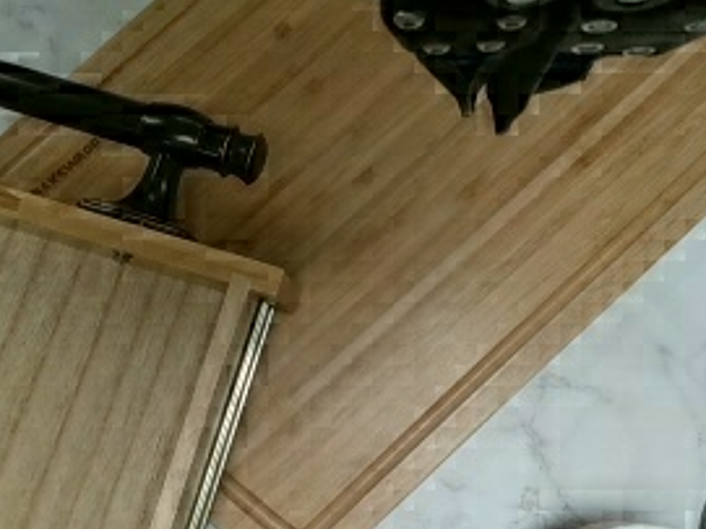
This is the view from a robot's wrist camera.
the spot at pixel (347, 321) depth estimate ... 43.1 cm
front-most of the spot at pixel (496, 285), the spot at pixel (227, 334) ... The spot at pixel (227, 334)
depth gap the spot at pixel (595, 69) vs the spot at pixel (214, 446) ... 8.4 cm
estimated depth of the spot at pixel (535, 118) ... 44.5 cm
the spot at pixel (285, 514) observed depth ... 41.9 cm
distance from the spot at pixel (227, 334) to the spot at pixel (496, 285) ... 16.3 cm
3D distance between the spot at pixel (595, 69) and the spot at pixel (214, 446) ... 28.6 cm
